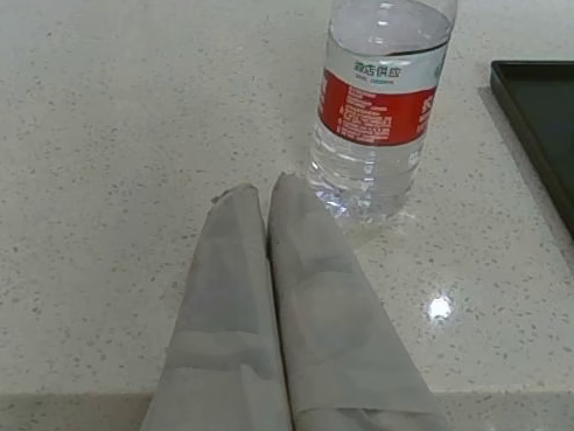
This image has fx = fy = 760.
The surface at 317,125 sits 17.9 inches from the camera.
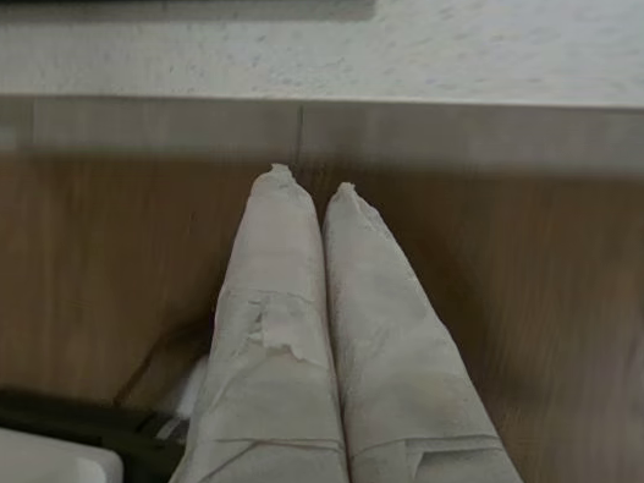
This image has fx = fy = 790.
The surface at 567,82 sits 13.5 inches from the camera.
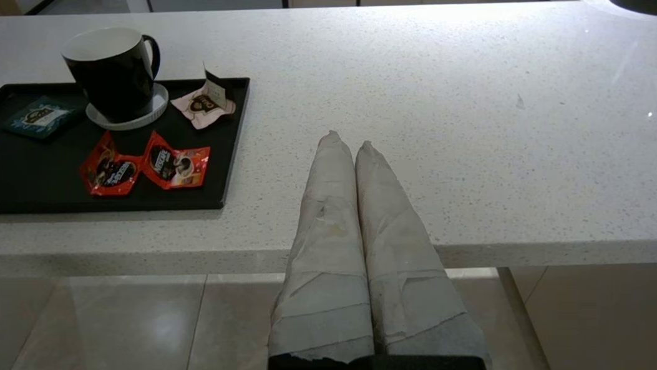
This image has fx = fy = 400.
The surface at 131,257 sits 13.9 inches from the camera.
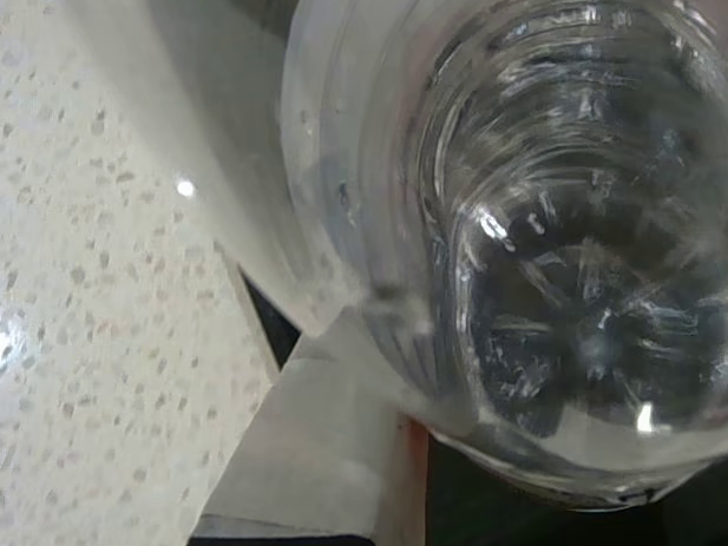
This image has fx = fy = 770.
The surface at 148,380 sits 7.8 inches from the camera.
